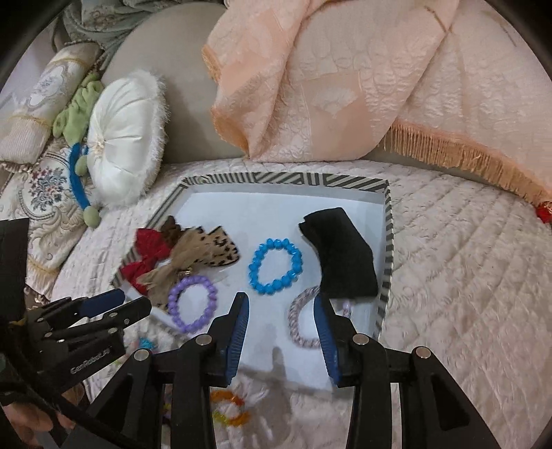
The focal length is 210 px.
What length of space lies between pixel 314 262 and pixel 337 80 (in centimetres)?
25.2

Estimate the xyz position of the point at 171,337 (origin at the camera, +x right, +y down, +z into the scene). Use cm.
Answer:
(-12.0, 10.5, 20.4)

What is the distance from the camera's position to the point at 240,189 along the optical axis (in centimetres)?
31.8

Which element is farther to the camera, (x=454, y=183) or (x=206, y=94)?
(x=206, y=94)

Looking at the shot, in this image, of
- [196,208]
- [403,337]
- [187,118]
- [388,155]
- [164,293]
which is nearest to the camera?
[403,337]

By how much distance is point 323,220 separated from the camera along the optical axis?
20.5cm

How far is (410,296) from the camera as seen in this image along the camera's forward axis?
17.0 cm

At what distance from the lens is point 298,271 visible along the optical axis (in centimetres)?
21.0

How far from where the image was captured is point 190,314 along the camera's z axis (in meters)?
0.216

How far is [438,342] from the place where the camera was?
5.31 inches

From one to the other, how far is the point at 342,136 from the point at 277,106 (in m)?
0.121

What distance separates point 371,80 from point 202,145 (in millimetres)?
418

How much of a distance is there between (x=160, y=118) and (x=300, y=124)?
12.21 inches

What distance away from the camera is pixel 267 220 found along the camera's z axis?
0.891 feet

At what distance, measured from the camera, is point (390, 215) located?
190mm

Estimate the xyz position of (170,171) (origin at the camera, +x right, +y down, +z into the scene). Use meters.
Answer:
(-0.286, -0.197, 0.495)

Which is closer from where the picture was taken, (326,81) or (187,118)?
(326,81)
